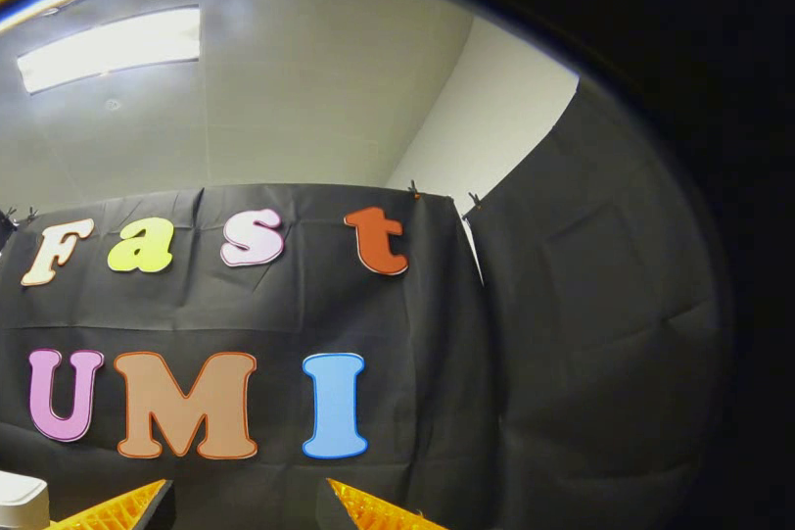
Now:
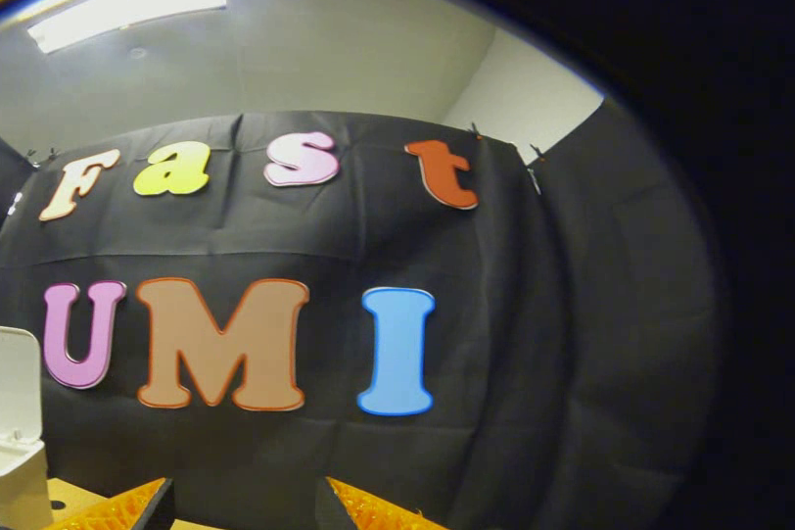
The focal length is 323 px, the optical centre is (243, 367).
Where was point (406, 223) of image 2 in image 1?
[340, 295]
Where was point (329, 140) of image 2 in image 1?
[276, 218]
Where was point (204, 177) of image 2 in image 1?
[168, 257]
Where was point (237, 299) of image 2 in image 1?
[197, 369]
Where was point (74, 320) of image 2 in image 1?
[58, 383]
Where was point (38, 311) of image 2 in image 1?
[24, 371]
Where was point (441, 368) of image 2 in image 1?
[373, 417]
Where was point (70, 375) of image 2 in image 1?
[55, 430]
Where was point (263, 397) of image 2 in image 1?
[223, 448]
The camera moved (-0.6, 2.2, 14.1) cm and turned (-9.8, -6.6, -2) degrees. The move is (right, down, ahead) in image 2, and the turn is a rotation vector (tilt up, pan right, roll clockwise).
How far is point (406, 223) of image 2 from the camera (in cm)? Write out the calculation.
Same point in image 1: (340, 295)
Lens distortion: too large to triangulate
Depth ≈ 57.8 cm
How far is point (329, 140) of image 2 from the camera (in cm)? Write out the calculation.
Same point in image 1: (276, 218)
Lens distortion: too large to triangulate
Depth ≈ 66.4 cm
